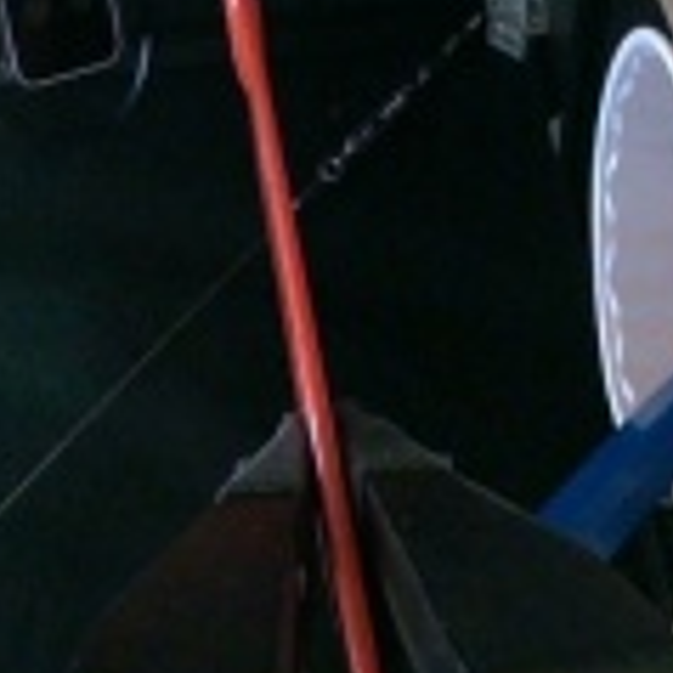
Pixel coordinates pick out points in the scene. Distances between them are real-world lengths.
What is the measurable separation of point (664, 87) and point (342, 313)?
0.453 m

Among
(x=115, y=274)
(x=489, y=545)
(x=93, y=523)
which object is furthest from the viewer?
(x=115, y=274)

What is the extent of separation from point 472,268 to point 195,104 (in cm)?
30.5

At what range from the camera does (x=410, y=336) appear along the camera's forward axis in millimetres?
699

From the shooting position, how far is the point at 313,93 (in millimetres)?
857

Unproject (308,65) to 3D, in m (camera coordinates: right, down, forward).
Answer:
(-0.029, -0.204, 0.878)

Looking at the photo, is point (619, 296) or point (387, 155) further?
point (387, 155)

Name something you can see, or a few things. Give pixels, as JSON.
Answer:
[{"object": "red strip", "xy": [291, 262]}]

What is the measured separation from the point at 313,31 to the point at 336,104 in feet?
0.300

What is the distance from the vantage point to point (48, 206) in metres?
0.790

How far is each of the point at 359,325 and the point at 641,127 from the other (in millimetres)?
428

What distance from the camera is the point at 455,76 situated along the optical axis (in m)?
0.857

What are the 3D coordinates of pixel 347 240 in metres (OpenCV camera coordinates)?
(0.009, -0.062, 0.755)

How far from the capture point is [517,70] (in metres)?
0.856

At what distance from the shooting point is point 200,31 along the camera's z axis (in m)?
0.867

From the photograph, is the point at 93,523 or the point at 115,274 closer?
the point at 93,523

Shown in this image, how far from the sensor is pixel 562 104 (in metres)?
0.744

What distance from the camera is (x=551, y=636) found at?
0.260 feet
